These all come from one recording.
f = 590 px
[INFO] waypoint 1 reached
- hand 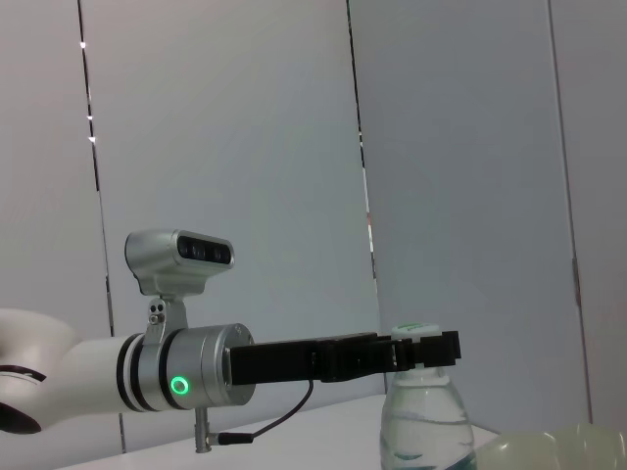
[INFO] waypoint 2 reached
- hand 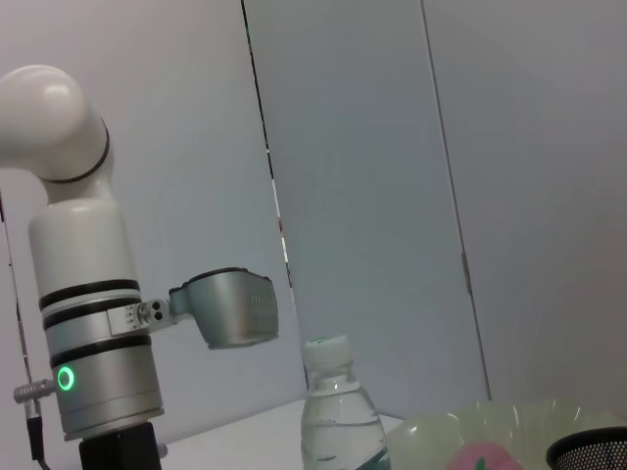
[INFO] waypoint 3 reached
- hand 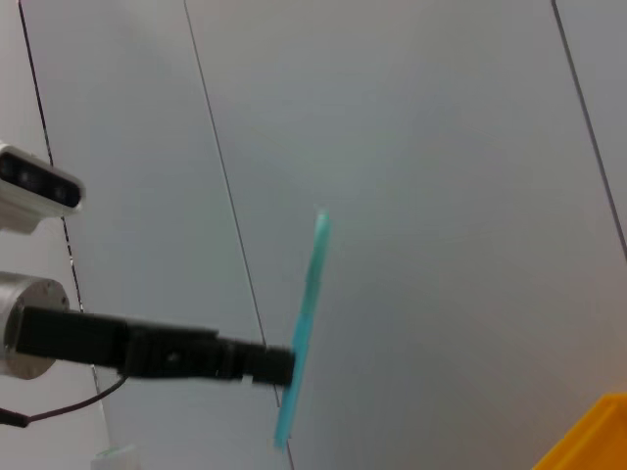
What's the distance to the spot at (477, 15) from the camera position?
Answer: about 49.7 cm
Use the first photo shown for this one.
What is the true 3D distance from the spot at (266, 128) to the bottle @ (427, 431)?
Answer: about 61.3 cm
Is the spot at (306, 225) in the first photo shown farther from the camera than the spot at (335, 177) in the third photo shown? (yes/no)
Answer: yes
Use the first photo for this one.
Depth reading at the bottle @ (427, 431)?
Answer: about 36.3 cm
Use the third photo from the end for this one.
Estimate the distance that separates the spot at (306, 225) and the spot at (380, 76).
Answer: about 24.7 cm
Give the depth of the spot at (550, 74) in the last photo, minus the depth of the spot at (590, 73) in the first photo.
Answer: -8.6 cm
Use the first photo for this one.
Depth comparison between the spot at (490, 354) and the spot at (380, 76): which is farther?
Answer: the spot at (380, 76)
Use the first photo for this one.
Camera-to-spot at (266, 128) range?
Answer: about 88.8 cm
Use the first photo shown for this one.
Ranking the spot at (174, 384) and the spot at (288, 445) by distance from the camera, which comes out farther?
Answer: the spot at (288, 445)
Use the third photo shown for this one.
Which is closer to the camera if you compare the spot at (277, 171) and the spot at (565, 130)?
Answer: the spot at (565, 130)
